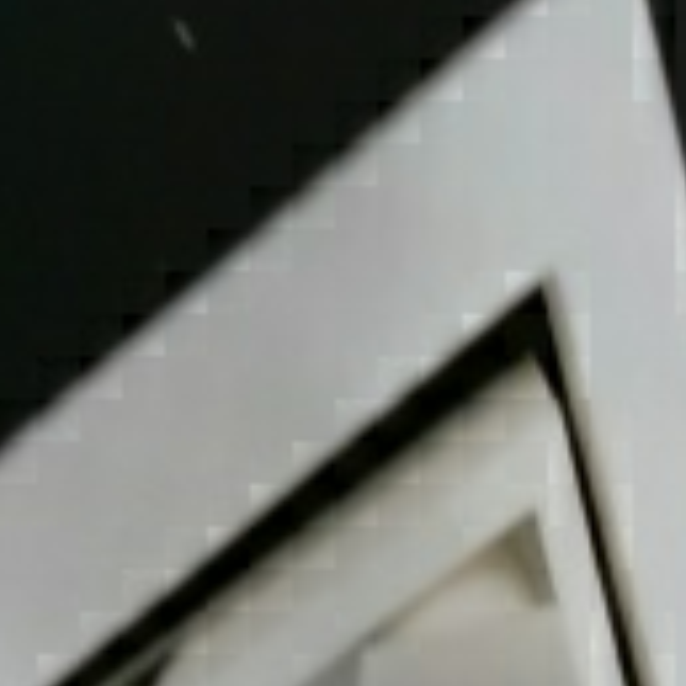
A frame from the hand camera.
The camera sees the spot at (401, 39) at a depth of 14 cm.
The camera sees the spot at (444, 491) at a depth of 12 cm.
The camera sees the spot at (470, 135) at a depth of 11 cm.
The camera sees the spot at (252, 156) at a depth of 15 cm.
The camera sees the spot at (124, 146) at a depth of 15 cm.
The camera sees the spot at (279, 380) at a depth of 12 cm.
